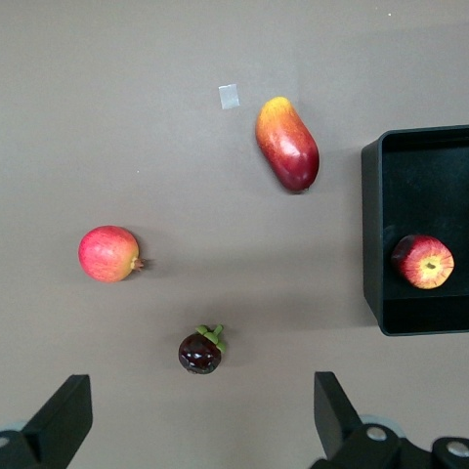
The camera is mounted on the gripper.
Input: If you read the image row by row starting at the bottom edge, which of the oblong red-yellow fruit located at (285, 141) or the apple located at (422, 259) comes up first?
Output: the apple
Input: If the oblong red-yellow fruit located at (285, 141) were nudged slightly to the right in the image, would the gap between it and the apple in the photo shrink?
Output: yes
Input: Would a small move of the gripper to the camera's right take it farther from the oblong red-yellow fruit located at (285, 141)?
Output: no
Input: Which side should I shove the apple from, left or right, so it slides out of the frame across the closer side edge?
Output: left
